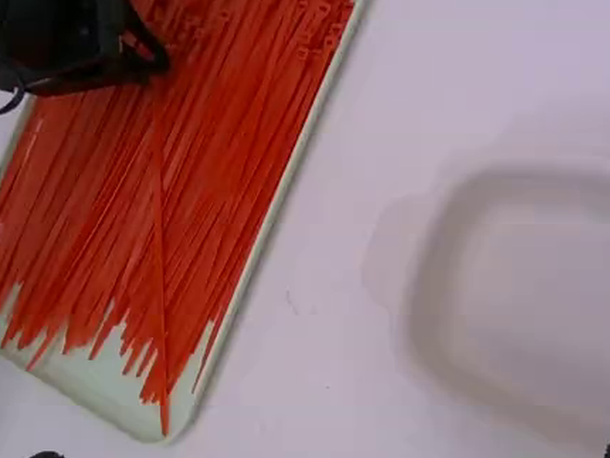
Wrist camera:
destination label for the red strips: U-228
- In this picture, how far from the camera is the spot at (257, 258)? Use a full sentence.
- Along the camera's viewing axis, the spot at (257, 258) is 14.9 inches out.
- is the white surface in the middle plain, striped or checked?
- plain
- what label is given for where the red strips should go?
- the red strips should go to U-228.
- Depth-wise, the shallow white dish at (588, 314) or the tray at (88, 389): which comes first? Use a full sentence.
- Between the shallow white dish at (588, 314) and the tray at (88, 389), the lens is nearest to the shallow white dish.
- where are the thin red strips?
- they're lying in a pale tray on the left side.
- I wonder if the spot at (485, 149) is further away from the camera than the spot at (186, 175). True or false?
- False.
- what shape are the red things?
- long, thin and straight
